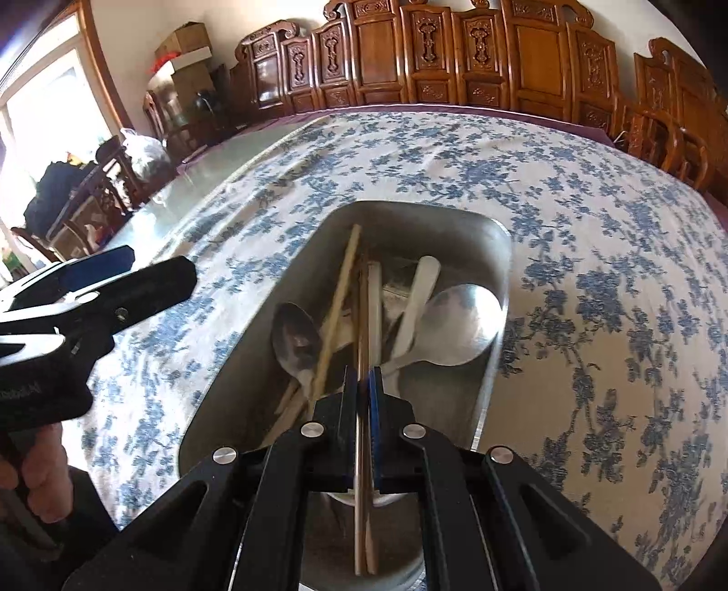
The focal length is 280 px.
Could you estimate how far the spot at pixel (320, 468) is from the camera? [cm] Its depth is about 6.7 cm.
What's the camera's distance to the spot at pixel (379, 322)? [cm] Around 16.3 cm.
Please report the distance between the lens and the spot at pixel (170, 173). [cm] Depth: 123.8 cm.
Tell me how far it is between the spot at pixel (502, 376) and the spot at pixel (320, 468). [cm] Just about 12.6 cm.
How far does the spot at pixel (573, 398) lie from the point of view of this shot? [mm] I'd say 128 mm.
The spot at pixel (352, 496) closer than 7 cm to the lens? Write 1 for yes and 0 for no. 0
